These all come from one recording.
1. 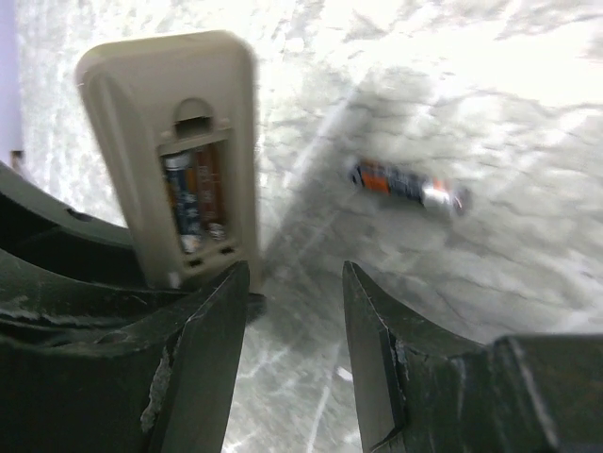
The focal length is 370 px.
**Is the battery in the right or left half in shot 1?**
left

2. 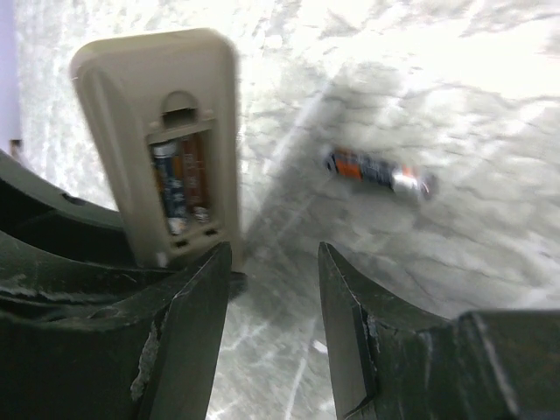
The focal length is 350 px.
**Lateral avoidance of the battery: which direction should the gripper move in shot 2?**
right

